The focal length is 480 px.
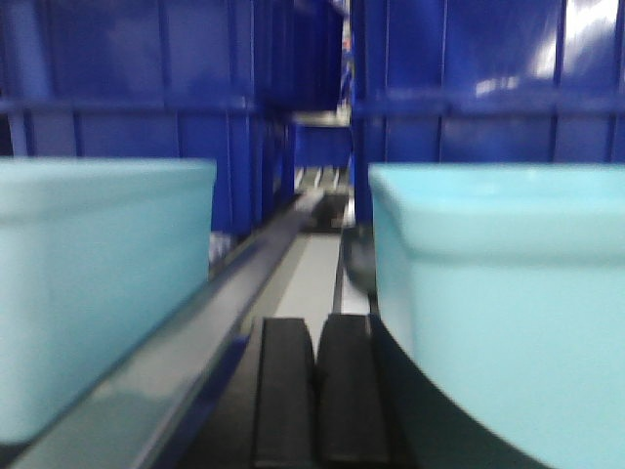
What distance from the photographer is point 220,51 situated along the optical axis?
58.6cm

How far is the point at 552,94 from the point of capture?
0.558 meters

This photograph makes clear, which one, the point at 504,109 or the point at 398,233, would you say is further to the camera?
the point at 504,109

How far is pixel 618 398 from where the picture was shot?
18.4 cm

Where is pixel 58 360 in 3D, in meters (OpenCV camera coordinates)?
(-0.121, 0.068, 0.233)

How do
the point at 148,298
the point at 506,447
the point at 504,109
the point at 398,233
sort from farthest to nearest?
the point at 504,109, the point at 148,298, the point at 398,233, the point at 506,447

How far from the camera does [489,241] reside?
0.556 ft

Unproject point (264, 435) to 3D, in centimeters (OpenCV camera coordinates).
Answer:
(-0.7, 3.3, 7.4)

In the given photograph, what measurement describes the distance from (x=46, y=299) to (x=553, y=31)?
573 mm

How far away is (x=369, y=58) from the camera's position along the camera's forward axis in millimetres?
587

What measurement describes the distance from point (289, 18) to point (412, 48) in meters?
0.227

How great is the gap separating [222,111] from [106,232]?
0.349 m

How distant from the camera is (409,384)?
86 mm

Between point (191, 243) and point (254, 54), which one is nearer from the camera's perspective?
point (191, 243)

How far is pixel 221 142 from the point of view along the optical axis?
0.594 metres

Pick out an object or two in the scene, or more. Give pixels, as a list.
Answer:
- grey metal rail (196, 333)

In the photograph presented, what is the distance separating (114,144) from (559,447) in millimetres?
567

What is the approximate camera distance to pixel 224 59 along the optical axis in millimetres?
586
